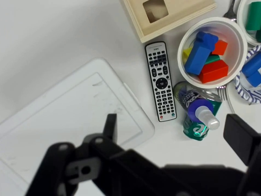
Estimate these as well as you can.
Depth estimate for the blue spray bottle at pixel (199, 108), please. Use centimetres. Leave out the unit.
40.0

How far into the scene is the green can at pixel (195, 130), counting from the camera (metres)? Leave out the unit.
0.523

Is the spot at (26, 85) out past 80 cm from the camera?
no

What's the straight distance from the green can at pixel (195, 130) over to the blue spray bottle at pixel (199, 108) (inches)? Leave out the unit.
5.6

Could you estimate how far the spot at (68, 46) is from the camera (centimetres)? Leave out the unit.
47.6

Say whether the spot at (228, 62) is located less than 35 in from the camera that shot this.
yes

